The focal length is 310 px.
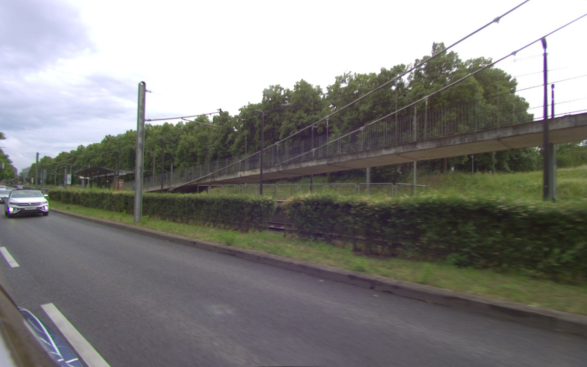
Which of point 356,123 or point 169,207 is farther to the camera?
point 356,123

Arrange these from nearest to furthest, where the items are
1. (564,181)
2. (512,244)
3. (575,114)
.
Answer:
(512,244), (575,114), (564,181)

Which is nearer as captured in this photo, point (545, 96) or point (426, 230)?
point (426, 230)

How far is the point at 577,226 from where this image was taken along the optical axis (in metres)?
4.60

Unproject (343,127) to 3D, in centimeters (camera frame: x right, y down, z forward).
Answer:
(755, -737, 4241)

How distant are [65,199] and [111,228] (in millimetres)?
21787

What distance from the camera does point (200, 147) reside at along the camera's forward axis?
68.2 meters

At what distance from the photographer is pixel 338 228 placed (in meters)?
7.72

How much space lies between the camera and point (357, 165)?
53.7 ft

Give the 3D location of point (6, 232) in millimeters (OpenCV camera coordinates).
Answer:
(-11066, 1912, 11941)

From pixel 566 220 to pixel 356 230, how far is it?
3.63 metres

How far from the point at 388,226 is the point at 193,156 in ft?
230

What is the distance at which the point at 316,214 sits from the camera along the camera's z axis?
7.79 metres

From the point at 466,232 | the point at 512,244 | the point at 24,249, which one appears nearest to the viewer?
the point at 512,244

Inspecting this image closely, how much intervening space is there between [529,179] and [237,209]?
1231 inches

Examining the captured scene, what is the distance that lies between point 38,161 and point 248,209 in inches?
1638

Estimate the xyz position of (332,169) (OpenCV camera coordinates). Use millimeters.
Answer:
(2463, -723, 17296)

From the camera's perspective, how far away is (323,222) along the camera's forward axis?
25.2 ft

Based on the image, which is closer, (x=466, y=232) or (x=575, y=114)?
(x=466, y=232)

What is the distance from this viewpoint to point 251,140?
2272 inches

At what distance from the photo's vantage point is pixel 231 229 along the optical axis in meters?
11.9

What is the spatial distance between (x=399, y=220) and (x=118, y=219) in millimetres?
13964

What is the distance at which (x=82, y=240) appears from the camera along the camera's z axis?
962 cm
